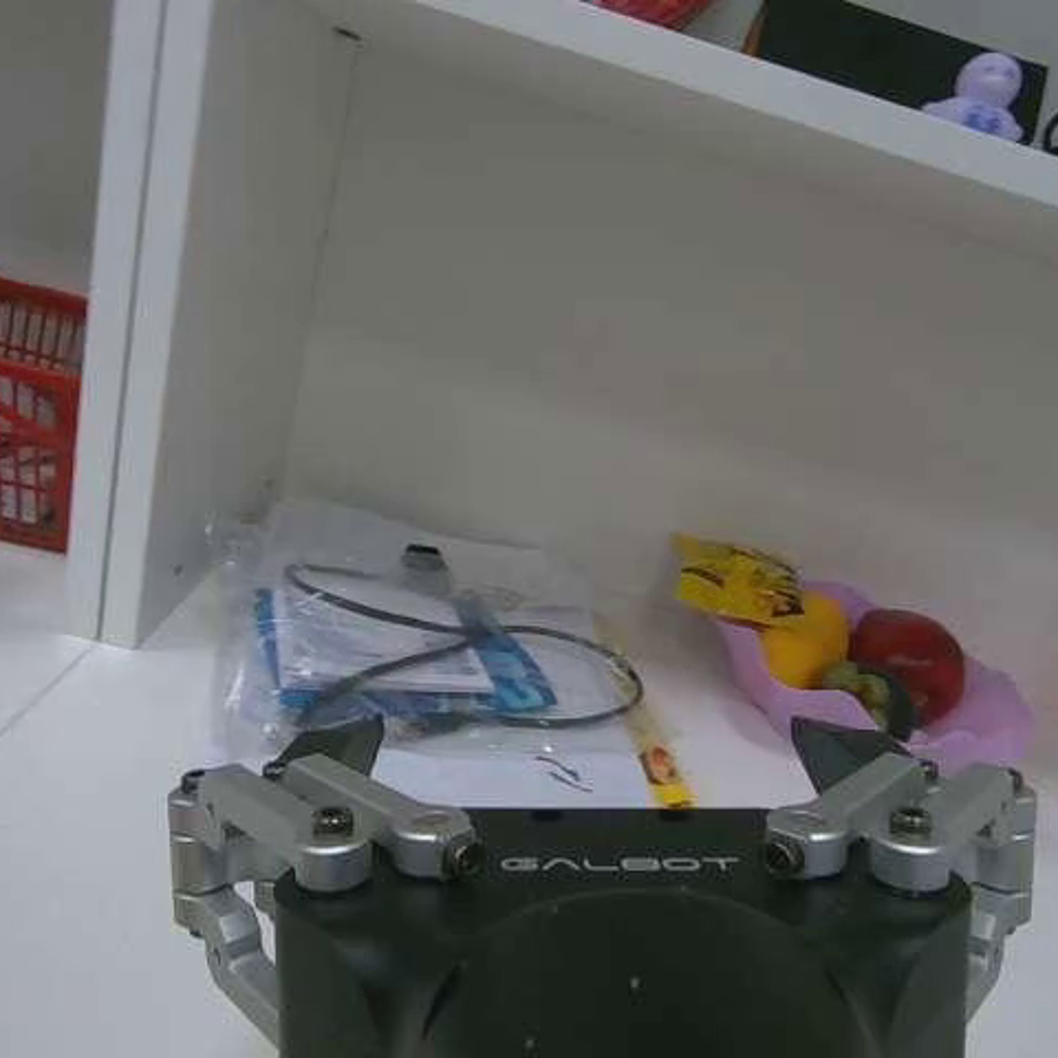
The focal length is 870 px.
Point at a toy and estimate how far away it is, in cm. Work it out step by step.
Pixel: (907, 644)
Edge pixels: (867, 616), (957, 700)
Size in the image = √((957 - 867)² + (700 - 616)²) = 123 px
True size ≈ 7.7 cm
Distance from the camera = focal length × true size / size in the image = 870 × 7.7 / 123 = 54.5 cm
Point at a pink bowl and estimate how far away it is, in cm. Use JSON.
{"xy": [995, 743], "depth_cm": 50.9}
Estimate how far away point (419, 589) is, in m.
0.511
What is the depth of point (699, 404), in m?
0.616
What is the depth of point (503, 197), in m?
0.568
